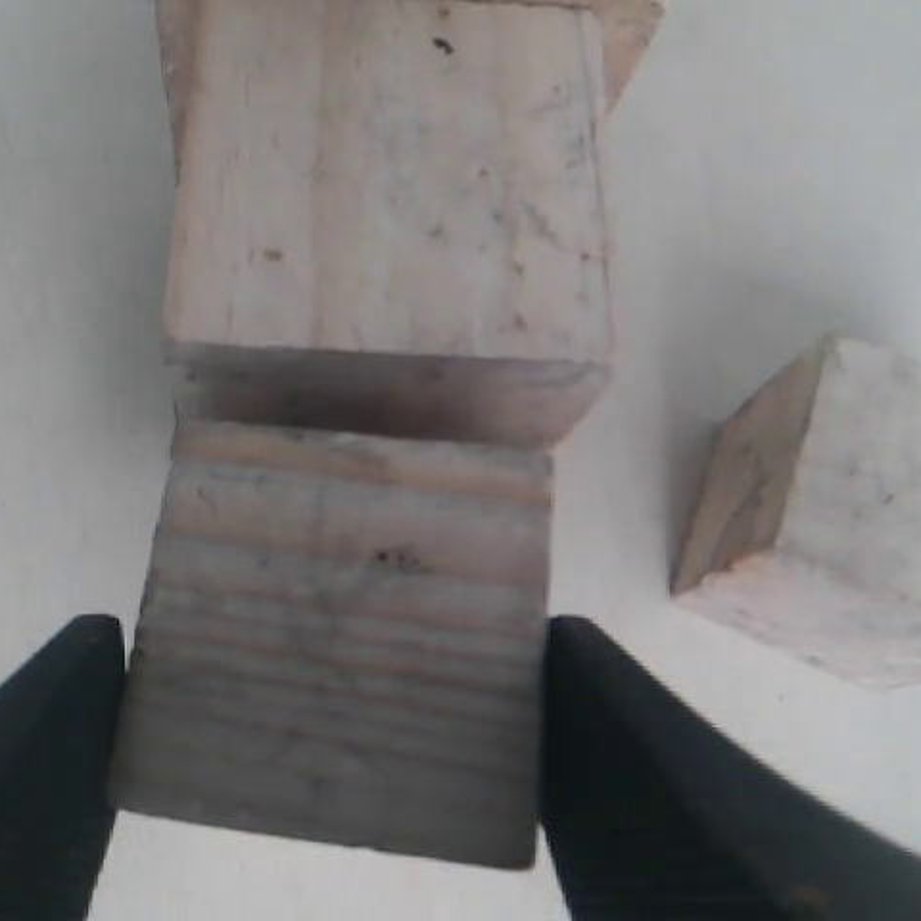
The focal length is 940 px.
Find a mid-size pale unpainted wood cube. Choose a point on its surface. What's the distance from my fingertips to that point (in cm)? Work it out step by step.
Where the fingertips would meet: at (320, 673), depth ≈ 12.0 cm
Mid-size pale unpainted wood cube: at (812, 551), depth ≈ 13.7 cm
Forward = object depth − fingertip depth = 13.7 − 12.0 = 1.7 cm
Right of the fingertips ≈ 7.1 cm
Down from the fingertips ≈ -1.3 cm
Total distance = √(forward² + right² + down²) = √(1.7² + 7.1² + (-1.3)²) = 7.4 cm
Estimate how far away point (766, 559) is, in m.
0.141
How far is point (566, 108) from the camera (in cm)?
13.9
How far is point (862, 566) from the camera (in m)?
0.137
